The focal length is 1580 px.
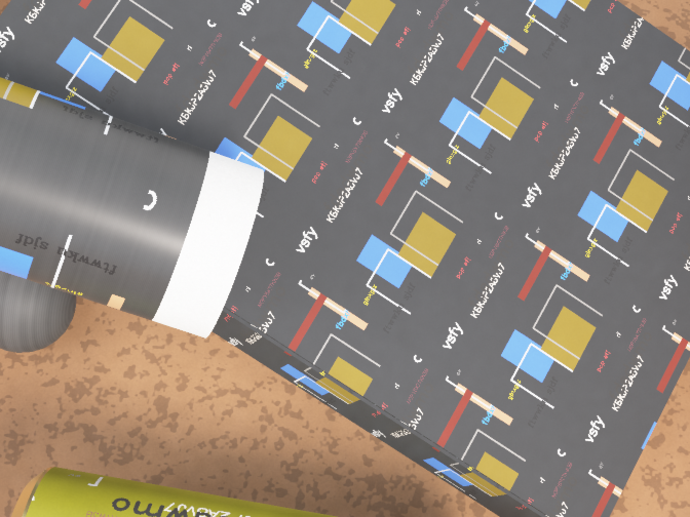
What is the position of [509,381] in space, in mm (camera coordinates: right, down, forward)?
(48, 36, 460)

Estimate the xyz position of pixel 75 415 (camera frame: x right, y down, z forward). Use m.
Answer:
(-0.086, 0.050, 0.505)

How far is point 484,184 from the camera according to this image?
1.545ft

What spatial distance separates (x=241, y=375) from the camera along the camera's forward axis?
0.51 metres

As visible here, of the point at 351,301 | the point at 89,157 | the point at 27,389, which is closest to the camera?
the point at 89,157

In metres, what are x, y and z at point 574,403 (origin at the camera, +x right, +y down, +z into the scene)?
(0.067, 0.043, 0.465)

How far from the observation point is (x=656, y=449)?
0.50 m

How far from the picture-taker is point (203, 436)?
19.76 inches

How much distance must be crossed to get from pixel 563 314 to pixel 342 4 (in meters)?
0.11

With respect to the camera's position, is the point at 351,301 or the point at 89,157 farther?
the point at 351,301

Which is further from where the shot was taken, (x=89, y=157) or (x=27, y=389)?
(x=27, y=389)

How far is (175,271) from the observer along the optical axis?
0.40 metres

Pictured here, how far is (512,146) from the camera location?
1.562 ft

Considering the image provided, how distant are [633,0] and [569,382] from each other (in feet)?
0.66

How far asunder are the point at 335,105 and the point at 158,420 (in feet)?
0.39

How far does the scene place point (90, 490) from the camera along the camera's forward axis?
1.435ft

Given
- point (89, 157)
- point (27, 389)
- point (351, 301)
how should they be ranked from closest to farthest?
point (89, 157) → point (351, 301) → point (27, 389)

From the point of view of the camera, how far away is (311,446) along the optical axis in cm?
50.1

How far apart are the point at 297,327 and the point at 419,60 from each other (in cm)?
9.1

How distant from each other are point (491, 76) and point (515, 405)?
10.0cm

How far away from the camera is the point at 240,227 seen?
0.40m

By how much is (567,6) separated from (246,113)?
11.0 centimetres
